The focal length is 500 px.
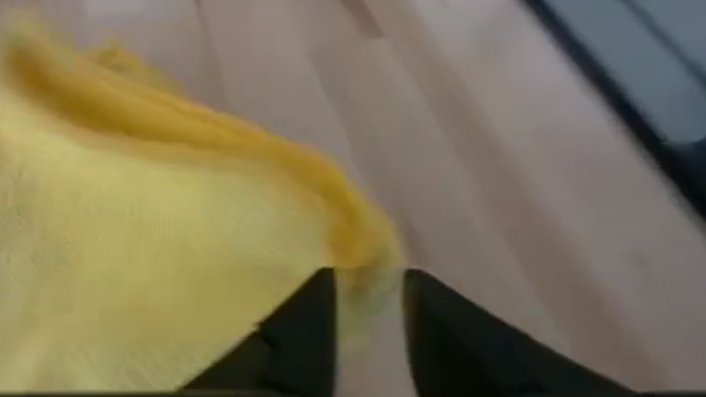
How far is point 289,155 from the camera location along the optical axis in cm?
16.4

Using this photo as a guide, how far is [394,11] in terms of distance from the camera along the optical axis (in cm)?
25.9

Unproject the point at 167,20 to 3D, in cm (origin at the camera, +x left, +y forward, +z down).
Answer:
(8.3, 22.0, -8.0)

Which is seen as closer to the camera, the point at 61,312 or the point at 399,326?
the point at 61,312

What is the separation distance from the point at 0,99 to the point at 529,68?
0.755ft

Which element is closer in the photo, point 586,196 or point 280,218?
point 280,218

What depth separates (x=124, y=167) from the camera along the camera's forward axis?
153 millimetres

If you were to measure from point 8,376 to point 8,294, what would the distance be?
0.02 metres

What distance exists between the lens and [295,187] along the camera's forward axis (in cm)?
15.9

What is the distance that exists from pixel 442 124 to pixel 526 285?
0.08 meters

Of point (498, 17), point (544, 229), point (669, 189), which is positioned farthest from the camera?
point (498, 17)

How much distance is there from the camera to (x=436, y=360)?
77 millimetres

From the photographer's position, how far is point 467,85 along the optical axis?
24.0cm

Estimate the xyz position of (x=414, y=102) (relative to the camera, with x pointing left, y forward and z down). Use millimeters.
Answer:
(-27, 225, -43)

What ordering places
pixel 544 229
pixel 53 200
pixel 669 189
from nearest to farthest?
pixel 53 200
pixel 544 229
pixel 669 189

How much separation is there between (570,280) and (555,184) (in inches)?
1.76

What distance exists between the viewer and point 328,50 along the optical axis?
0.23 m

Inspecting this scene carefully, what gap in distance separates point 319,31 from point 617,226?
15.7cm

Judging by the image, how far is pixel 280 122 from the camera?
0.20 meters

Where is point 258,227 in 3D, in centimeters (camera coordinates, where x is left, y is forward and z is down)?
(2.9, 15.3, 0.9)

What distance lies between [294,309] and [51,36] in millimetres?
185

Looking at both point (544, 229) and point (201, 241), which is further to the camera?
point (544, 229)

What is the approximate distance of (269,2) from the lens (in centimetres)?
24.2
